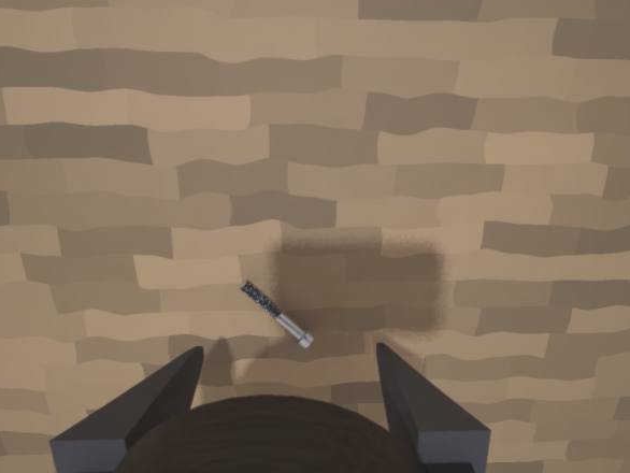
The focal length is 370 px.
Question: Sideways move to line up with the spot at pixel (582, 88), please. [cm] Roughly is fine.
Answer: 11 cm right.

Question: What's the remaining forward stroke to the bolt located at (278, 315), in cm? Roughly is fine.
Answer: 2 cm.

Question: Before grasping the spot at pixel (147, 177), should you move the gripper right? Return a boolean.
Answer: False

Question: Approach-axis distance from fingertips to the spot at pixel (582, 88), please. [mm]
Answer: 24 mm.

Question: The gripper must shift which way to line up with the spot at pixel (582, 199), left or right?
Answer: Right.

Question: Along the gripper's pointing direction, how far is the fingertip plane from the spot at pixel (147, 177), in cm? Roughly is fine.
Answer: 2 cm.

